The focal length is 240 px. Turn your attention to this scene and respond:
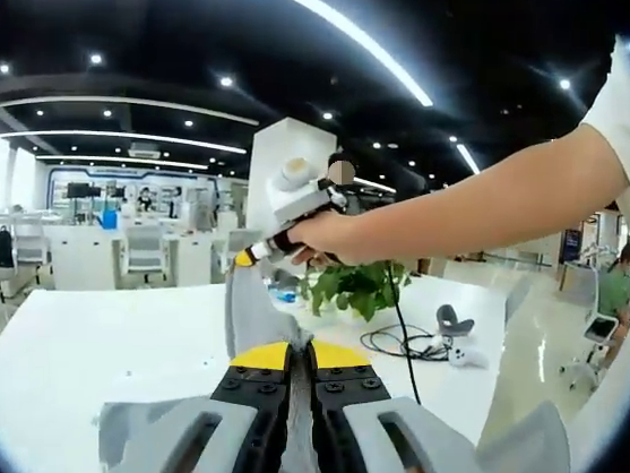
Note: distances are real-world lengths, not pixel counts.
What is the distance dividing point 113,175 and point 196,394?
6580mm

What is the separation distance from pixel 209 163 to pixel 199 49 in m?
3.983

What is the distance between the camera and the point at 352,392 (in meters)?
0.069

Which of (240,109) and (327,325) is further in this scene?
(240,109)

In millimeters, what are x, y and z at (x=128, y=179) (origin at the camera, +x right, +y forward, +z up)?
(-4736, 4631, 1445)

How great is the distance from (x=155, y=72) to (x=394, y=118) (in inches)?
150.21

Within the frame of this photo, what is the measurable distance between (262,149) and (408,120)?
8.298 feet

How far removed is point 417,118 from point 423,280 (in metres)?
3.007

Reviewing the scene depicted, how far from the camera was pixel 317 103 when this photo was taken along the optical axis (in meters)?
3.383

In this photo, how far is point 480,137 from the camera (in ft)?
10.981

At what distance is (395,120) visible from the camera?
3591 millimetres

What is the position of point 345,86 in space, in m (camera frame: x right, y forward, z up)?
(0.438, 2.897, 2.104)

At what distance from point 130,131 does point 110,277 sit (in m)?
4.009

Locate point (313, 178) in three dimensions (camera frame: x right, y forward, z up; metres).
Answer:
(-0.002, 0.317, 0.078)

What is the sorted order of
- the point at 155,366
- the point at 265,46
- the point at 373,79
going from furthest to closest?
the point at 373,79
the point at 265,46
the point at 155,366

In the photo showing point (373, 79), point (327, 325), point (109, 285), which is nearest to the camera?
point (327, 325)

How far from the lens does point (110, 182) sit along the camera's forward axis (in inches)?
169.73

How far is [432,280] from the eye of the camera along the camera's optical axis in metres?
1.611

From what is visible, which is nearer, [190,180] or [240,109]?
[240,109]

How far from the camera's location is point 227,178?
5.714 metres

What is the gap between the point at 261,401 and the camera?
6.3cm

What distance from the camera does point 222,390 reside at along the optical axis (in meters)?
0.065

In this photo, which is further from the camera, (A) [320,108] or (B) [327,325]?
(A) [320,108]
